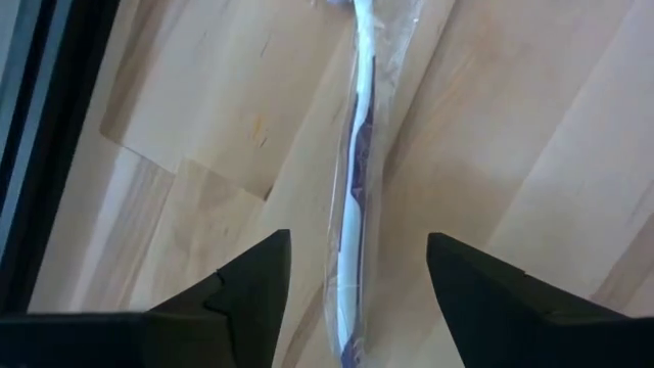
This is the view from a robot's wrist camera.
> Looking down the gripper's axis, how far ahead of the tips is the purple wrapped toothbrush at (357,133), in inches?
1.1
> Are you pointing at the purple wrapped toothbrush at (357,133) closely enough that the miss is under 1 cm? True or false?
False.
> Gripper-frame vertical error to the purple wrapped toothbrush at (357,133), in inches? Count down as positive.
-1.2
